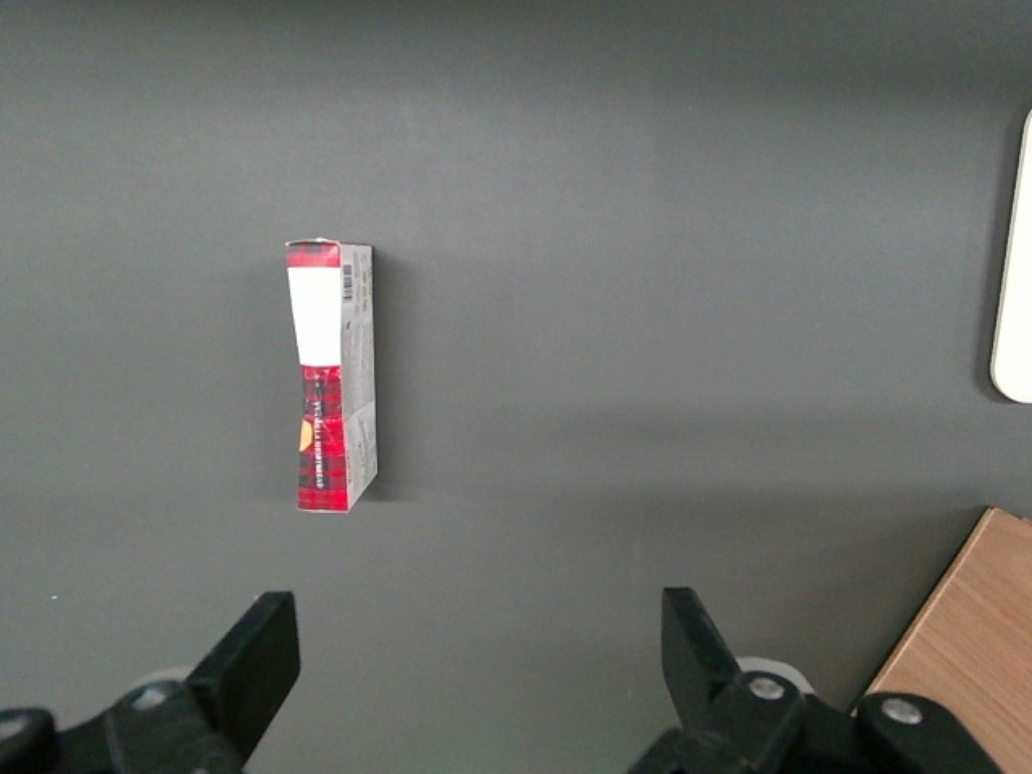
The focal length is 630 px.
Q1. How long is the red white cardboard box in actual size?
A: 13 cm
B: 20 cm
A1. B: 20 cm

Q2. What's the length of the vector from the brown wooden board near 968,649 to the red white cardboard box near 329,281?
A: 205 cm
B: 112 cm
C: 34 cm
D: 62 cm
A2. D: 62 cm

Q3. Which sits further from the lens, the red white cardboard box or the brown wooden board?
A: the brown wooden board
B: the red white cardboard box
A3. A: the brown wooden board

